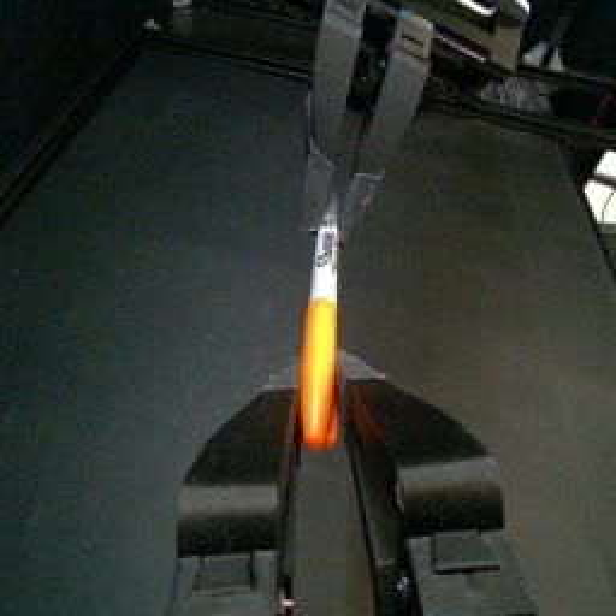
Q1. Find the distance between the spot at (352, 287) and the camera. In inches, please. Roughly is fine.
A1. Around 16 inches.

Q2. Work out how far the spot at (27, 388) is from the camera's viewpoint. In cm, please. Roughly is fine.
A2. Around 33 centimetres.

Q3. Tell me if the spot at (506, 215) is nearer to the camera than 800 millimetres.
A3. Yes.

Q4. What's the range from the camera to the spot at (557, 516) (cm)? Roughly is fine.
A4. Around 31 centimetres.

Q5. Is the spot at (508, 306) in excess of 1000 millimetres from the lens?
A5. No.

